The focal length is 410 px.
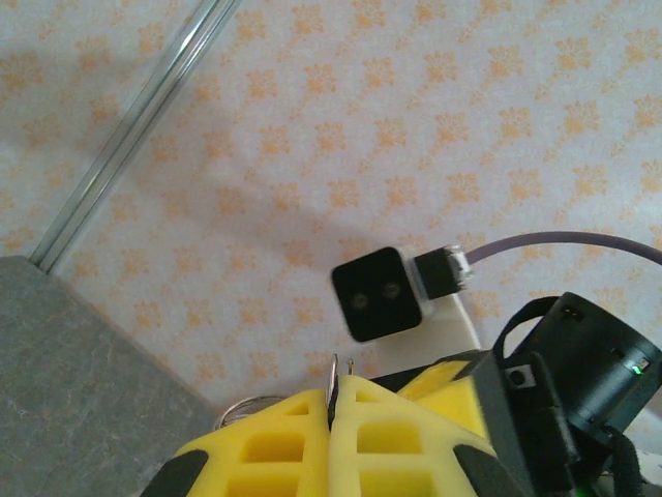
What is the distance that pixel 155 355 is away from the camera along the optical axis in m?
0.71

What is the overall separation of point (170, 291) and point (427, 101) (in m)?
0.53

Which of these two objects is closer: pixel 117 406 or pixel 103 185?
pixel 117 406

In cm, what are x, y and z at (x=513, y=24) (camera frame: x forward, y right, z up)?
(60.9, 28.4, 34.0)

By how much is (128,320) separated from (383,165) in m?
0.51

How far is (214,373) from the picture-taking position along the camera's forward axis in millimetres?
700

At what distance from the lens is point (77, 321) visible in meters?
0.62

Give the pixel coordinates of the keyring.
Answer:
(234, 408)

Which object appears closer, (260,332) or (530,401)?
(530,401)

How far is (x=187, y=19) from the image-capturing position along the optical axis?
62.8 cm

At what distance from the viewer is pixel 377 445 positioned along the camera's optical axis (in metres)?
0.07

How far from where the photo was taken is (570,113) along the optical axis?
0.61 metres

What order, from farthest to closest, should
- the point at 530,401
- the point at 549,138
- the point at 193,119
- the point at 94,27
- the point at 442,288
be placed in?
the point at 193,119 > the point at 549,138 > the point at 94,27 > the point at 442,288 > the point at 530,401

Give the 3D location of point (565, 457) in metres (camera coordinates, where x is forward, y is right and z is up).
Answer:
(0.149, 0.089, -0.077)

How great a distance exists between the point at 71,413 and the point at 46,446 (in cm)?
5.6

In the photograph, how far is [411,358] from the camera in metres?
0.21

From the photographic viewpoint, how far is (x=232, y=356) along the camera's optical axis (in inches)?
27.36

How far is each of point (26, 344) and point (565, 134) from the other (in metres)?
0.81
